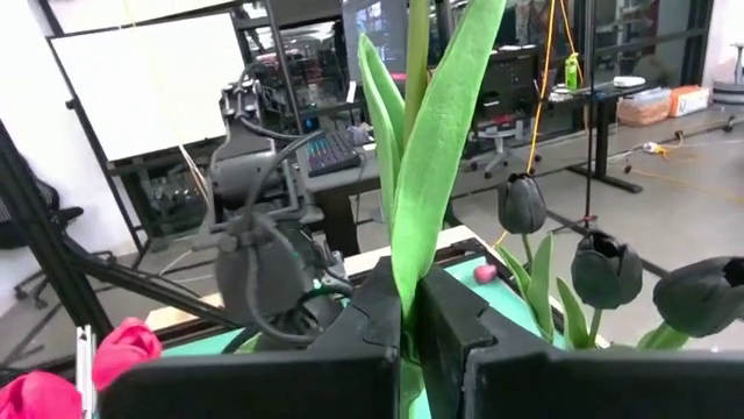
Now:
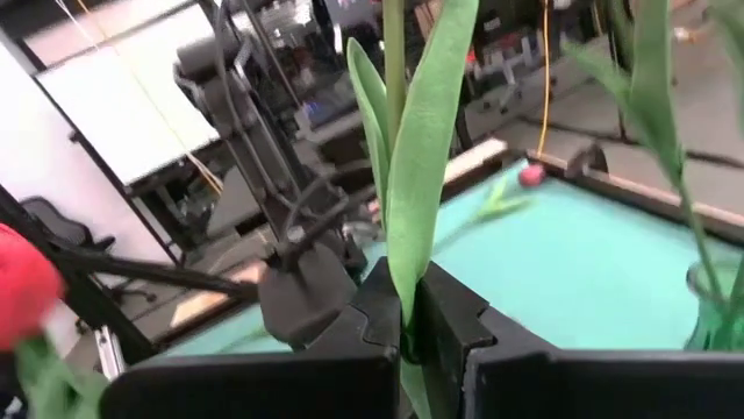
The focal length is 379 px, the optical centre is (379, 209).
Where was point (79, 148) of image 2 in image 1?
[74, 116]
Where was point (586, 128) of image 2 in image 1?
[557, 213]
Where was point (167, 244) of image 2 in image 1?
[135, 228]
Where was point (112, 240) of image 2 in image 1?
[80, 212]
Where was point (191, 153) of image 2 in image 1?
[183, 146]
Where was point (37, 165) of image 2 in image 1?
[25, 122]
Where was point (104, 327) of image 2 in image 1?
[87, 325]
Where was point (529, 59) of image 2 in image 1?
[519, 136]
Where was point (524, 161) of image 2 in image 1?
[483, 257]
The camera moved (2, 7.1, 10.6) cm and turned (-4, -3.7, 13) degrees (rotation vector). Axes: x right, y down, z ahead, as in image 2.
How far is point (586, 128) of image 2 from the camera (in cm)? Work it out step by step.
Same point in image 1: (557, 213)
Lens distortion: small
With the camera's turn undone = (557, 213) rotated by (4, 3.7, -13) degrees = (582, 142)
Parallax in y = 142 - 128 = 14 px
Pixels from centre = 142 - 209 = -67 px
Depth = (focal length * move down - pixels from centre * move ahead) / parallax = (379 * 7.1 - (-67) * 10.6) / 14 = (2690.9 - (-710.2)) / 14 = 3401.1 / 14 = 242.9 cm
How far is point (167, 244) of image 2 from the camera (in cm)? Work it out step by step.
Same point in image 1: (135, 228)
Lens distortion: small
With the camera's turn undone = (135, 228) rotated by (4, 3.7, -13) degrees = (176, 251)
Parallax in x = 176 - 167 = 9 px, too small to triangulate
Depth by eye: about 327.5 cm
